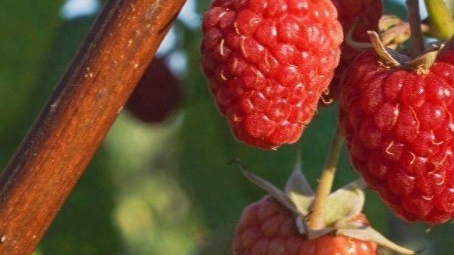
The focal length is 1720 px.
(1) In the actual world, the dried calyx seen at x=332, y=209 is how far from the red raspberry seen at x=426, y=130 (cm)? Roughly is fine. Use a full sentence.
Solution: The dried calyx seen at x=332, y=209 and the red raspberry seen at x=426, y=130 sit about 3 cm from each other.
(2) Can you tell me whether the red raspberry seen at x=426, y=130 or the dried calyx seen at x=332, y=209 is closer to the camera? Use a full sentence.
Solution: The red raspberry seen at x=426, y=130 and the dried calyx seen at x=332, y=209 differ in depth, and the closer of them is the red raspberry.
